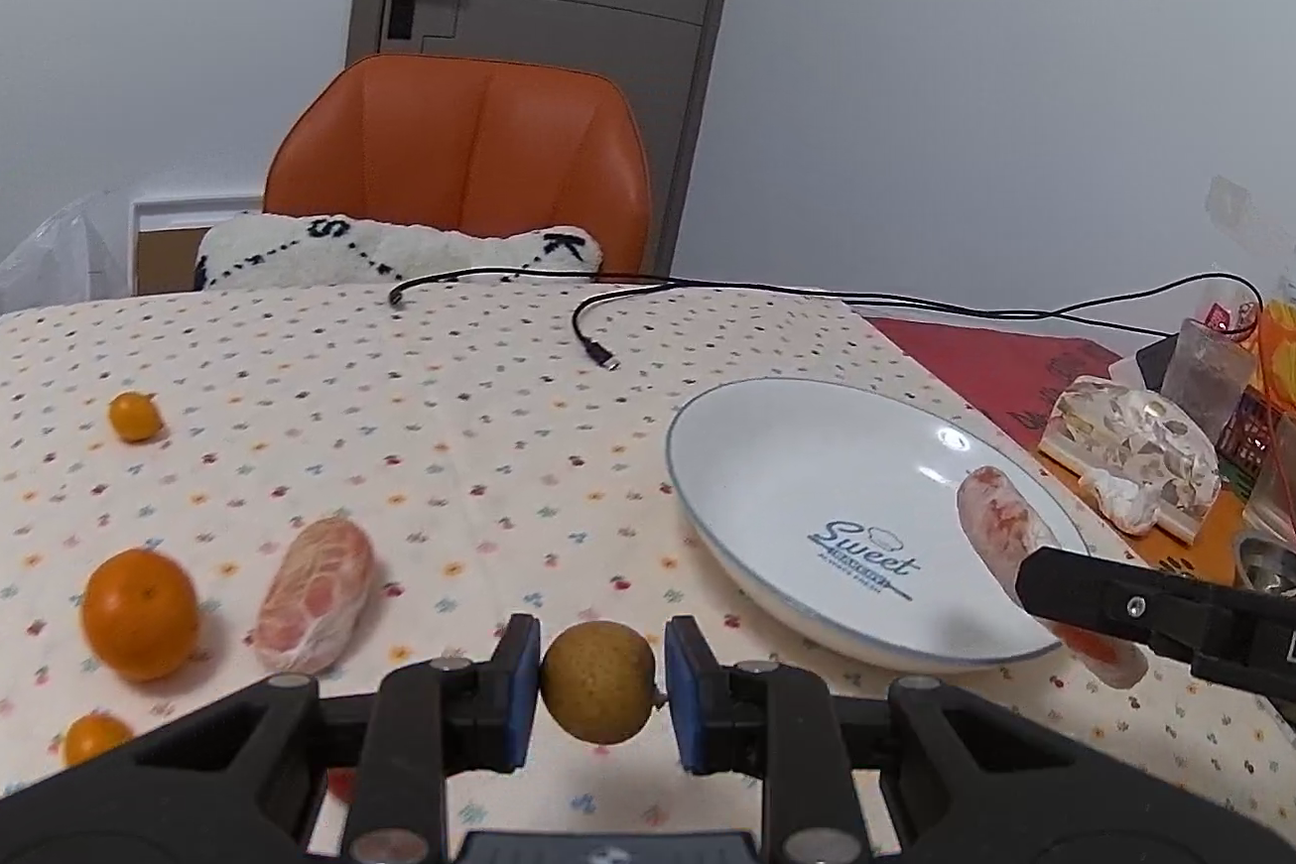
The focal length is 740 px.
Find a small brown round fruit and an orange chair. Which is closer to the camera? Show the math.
Small brown round fruit: at (597, 681), depth ≈ 13.8 cm
Orange chair: at (461, 164), depth ≈ 87.3 cm
Depths: 13.8 < 87.3
Answer: small brown round fruit
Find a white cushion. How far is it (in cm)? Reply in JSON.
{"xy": [397, 258], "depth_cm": 78.3}
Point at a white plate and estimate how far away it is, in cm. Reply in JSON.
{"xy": [774, 471], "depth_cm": 35.8}
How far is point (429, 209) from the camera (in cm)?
88.1
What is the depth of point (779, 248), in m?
1.498
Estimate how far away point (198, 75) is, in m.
1.278
